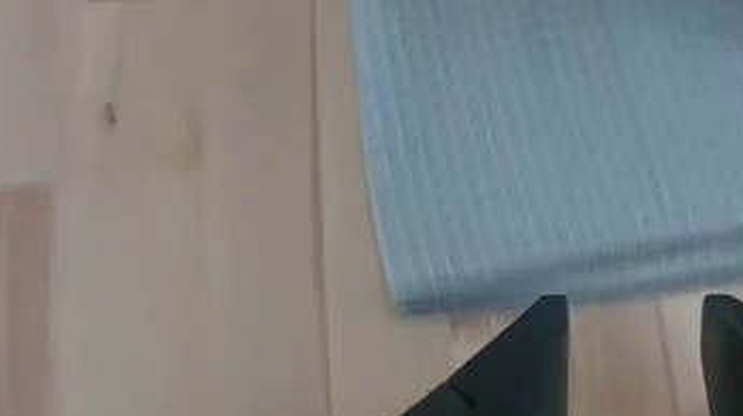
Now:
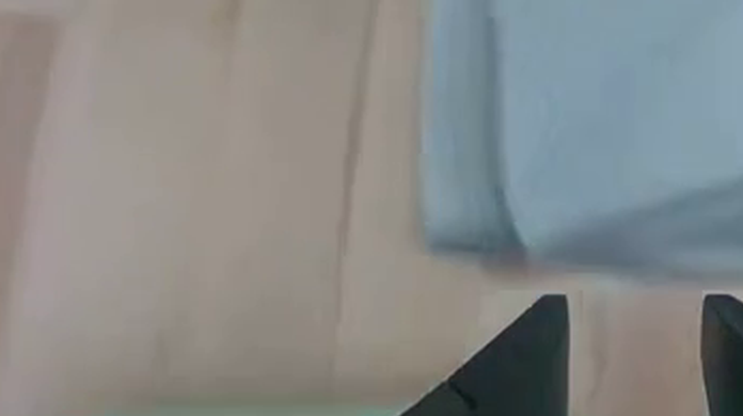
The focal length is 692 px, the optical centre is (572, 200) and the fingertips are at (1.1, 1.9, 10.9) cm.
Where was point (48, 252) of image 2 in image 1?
[73, 384]
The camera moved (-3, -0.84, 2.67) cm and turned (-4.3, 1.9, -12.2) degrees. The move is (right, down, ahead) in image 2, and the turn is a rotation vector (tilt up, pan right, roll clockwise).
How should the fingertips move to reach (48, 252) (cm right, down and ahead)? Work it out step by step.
In image 1: (73, 384)
Lens distortion: small
With the camera's turn undone = (73, 384) rotated by (4.3, -1.9, 12.2) degrees = (21, 221)
Shift in y = 221 - 252 = -31 px
Pixels from centre = 221 - 200 = 21 px
Depth = (focal length * move down - pixels from centre * move ahead) / shift = (692 * (-0.84) - 21 * 2.67) / (-31) = (-581.28 - 56.07) / (-31) = -637.35 / (-31) = 20.6 cm
Right of the camera: about -15.9 cm
Down from the camera: about 1.6 cm
Offset = (right, down, depth) - fingertips = (-15.9, 1.6, 20.6) - (1.1, 1.9, 10.9) = (-17.0, -0.3, 9.7) cm
Would the fingertips close on that exact spot? no
